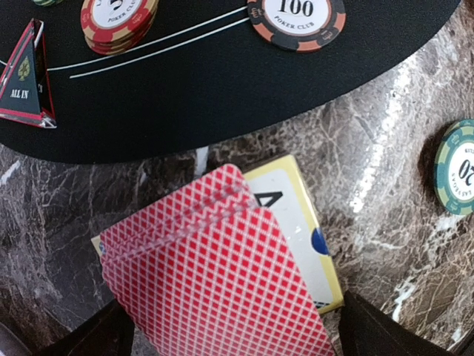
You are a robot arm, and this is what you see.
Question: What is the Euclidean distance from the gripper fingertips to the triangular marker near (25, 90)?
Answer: Around 16 centimeters, I'd say.

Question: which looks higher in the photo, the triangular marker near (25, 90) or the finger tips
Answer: In the photo, the triangular marker near (25, 90) appears higher than the finger tips.

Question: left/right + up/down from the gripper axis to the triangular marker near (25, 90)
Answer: It's 12 centimeters left and 9 centimeters up.

